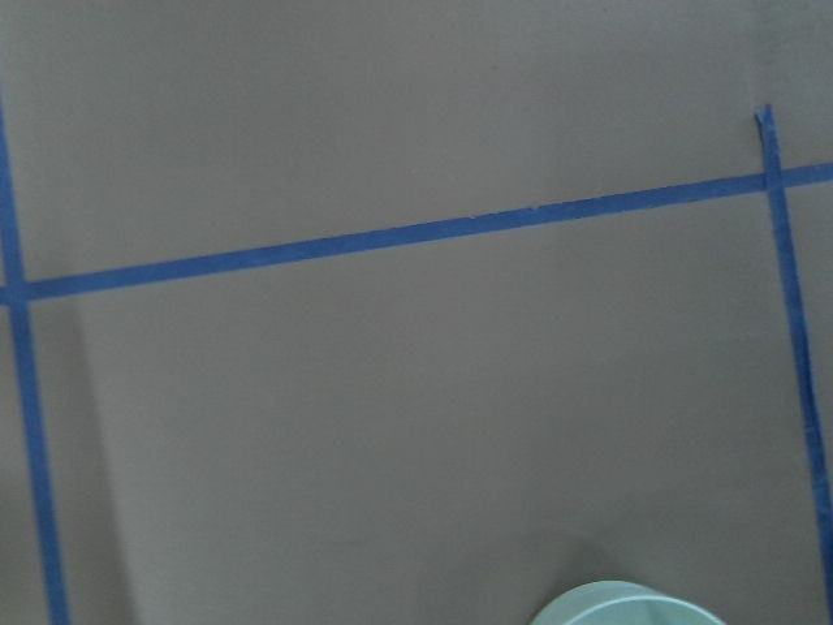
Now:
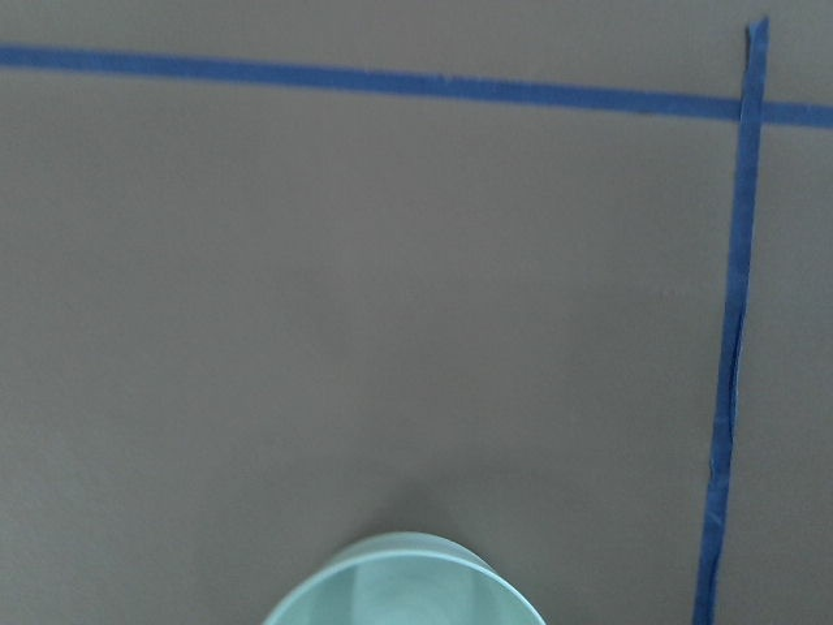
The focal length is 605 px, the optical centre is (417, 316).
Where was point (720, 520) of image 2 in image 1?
[827, 510]
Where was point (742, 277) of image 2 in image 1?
[799, 312]
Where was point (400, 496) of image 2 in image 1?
[571, 556]
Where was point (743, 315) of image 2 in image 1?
[808, 342]
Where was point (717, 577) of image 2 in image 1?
out of view
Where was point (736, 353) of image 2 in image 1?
[808, 373]
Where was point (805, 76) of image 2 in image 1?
[808, 143]
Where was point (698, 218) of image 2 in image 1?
[754, 273]
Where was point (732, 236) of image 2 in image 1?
[783, 281]
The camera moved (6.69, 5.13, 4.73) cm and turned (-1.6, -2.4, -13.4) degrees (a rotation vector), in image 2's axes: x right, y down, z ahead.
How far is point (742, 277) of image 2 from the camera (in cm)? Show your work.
In image 1: (799, 312)
Lens distortion: small
Without the rotation = (799, 312) rotated by (1.6, 2.4, 13.4) degrees = (827, 389)
Shift in y = 389 - 277 = 112 px
Pixels from centre = 389 - 316 = 73 px
Depth = (focal length * move down - pixels from centre * move ahead) / shift = (605 * 5.13 - 73 * 4.73) / 112 = (3103.65 - 345.29) / 112 = 2758.36 / 112 = 24.6 cm
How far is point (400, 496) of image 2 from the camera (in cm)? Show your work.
In image 1: (571, 556)
Lens distortion: small
Without the rotation = (571, 556) rotated by (1.6, 2.4, 13.4) degrees = (538, 571)
Shift in x = 538 - 400 = 138 px
Pixels from centre = 538 - 417 = 121 px
Depth = (focal length * move right - pixels from centre * move ahead) / shift = (605 * 6.69 - 121 * 4.73) / 138 = (4047.45 - 572.33) / 138 = 3475.12 / 138 = 25.2 cm
